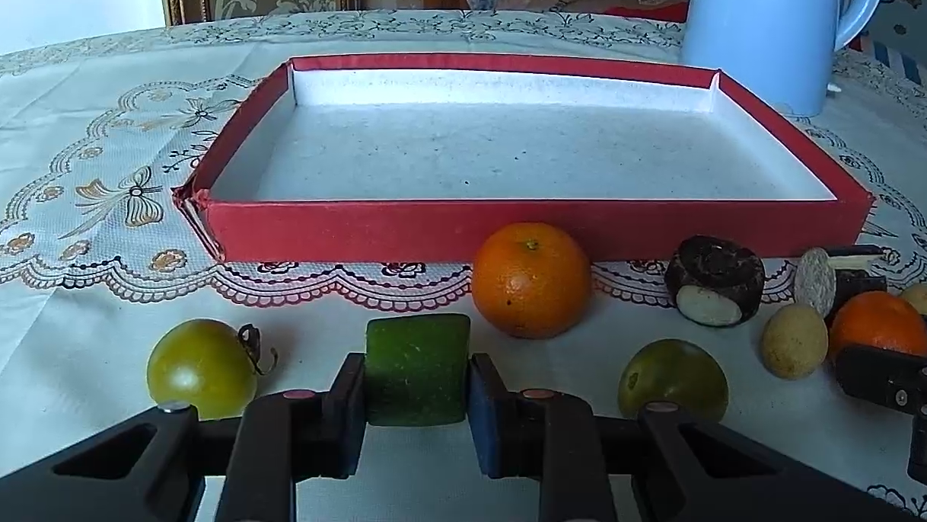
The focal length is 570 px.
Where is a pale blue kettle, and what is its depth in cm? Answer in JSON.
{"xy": [763, 20], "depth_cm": 38.6}
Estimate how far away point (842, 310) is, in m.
0.173
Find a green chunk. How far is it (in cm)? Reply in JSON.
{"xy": [416, 357], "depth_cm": 13.9}
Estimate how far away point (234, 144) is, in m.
0.275
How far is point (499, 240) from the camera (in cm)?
19.8
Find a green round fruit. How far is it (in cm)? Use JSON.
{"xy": [679, 371], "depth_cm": 15.0}
